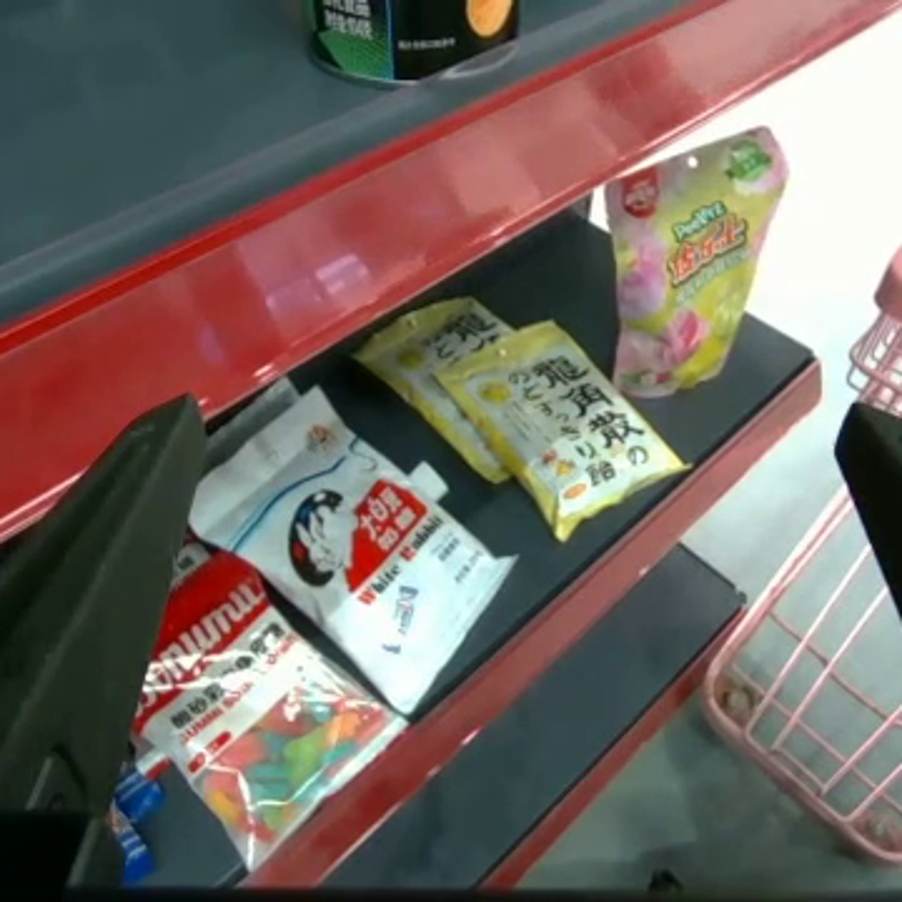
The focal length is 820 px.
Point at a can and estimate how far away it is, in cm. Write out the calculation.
Position in the image: (392, 41)
Opposite edges: (311, 41), (507, 41)
Span in the image = 507 - 311 = 196 px
True span ≈ 5.7 cm
Distance = focal length · true span / span in the image = 820 · 5.7 / 196 = 23.8 cm
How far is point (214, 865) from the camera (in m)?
0.483
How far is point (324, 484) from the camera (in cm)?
59.3
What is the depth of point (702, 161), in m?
0.626
